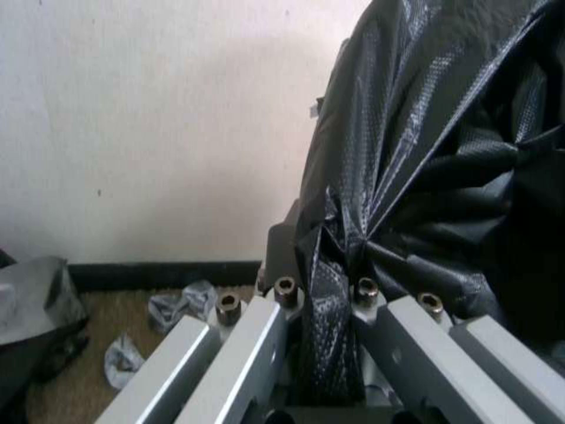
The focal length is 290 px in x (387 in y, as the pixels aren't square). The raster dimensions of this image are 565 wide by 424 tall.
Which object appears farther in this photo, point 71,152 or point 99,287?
point 99,287

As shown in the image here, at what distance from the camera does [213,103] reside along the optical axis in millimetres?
297

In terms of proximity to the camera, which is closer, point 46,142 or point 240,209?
point 46,142

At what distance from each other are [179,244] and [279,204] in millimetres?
157

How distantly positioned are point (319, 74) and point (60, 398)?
1.430 feet

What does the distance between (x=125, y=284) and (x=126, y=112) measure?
0.249 m

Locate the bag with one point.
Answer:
[327, 330]

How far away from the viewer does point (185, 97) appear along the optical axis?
0.932ft

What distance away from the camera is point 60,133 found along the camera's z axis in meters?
0.274

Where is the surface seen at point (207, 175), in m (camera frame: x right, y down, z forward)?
(-0.096, -0.037, 0.359)

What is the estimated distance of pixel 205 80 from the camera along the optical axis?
27.9 cm

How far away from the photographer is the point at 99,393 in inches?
15.12

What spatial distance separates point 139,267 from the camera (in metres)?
0.441

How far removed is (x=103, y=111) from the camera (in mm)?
271

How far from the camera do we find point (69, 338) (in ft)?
1.283

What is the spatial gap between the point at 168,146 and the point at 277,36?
146 millimetres

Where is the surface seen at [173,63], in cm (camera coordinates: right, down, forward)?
(-10.0, -10.3, 26.0)
